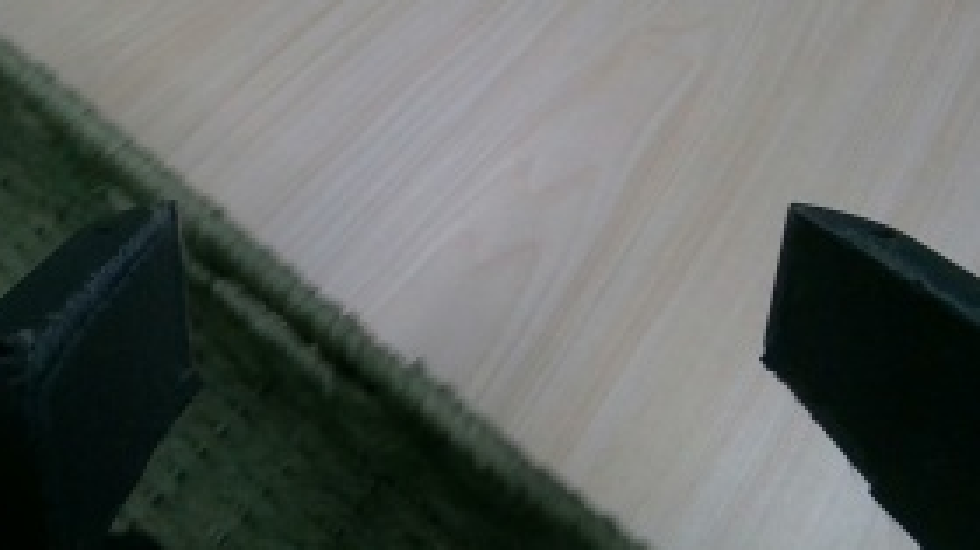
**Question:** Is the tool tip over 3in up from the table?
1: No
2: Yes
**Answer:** 2

